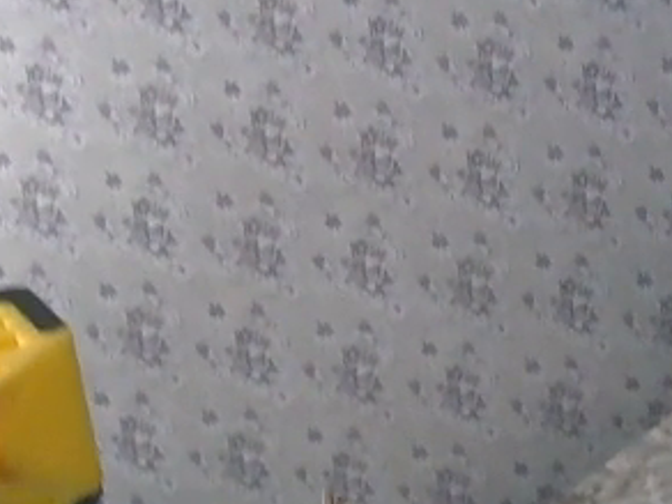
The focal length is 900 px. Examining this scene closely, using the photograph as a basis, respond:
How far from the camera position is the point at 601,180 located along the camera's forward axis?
732mm

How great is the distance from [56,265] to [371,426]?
283 millimetres

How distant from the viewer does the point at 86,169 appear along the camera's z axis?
2.282 ft

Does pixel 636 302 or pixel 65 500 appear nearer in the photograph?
pixel 65 500

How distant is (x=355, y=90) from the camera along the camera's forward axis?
70.8 cm

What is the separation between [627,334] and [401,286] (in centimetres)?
19.4

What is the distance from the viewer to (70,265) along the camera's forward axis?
70.1cm

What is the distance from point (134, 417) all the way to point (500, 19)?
43.0cm

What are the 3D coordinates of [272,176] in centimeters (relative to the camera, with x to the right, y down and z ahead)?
(-5.0, -6.0, 70.9)

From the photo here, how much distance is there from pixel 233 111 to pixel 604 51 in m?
0.30

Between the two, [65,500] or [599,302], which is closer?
[65,500]

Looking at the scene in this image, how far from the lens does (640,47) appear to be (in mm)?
723

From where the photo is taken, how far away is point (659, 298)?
2.446ft

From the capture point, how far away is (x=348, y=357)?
72.7 cm

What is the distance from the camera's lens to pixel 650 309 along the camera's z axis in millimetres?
746

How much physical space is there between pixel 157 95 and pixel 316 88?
12.4 cm

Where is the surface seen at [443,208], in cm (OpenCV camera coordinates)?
(8.5, -3.5, 72.2)

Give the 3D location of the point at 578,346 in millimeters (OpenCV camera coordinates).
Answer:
(200, 78, 743)

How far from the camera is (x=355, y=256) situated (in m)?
0.72

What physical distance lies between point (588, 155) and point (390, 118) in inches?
6.45

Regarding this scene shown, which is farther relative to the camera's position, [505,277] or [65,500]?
[505,277]
